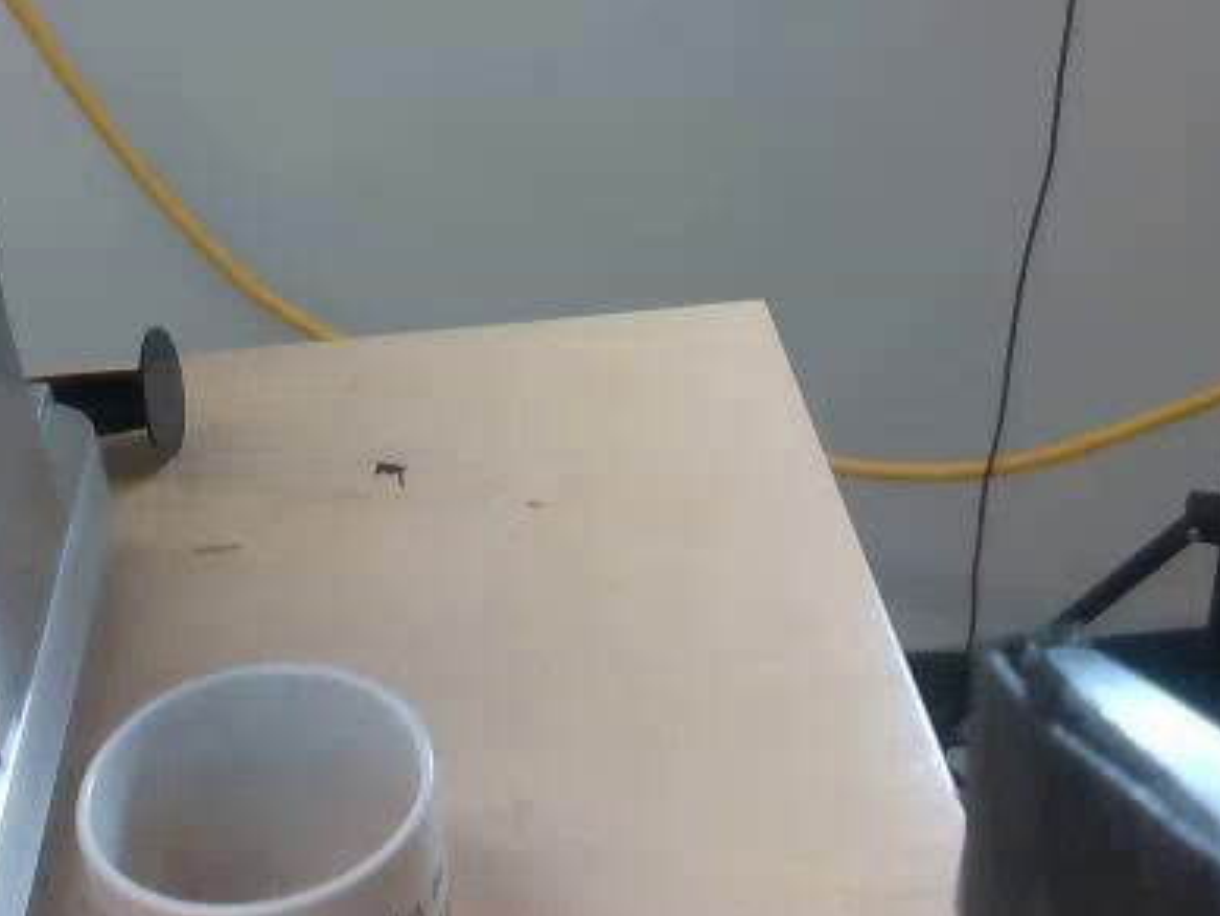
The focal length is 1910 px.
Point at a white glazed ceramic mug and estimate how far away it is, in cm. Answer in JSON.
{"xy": [261, 836], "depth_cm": 49.3}
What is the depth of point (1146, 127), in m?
1.176
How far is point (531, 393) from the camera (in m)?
0.753
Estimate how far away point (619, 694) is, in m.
0.601
